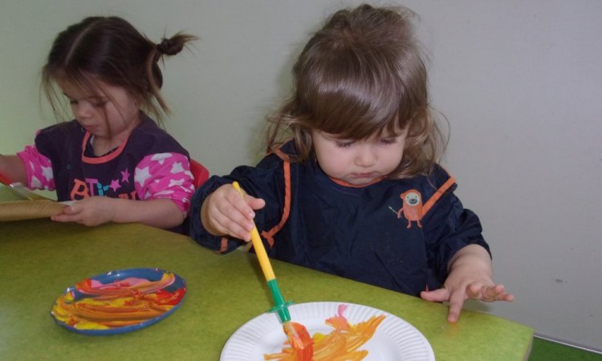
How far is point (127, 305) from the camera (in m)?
0.687
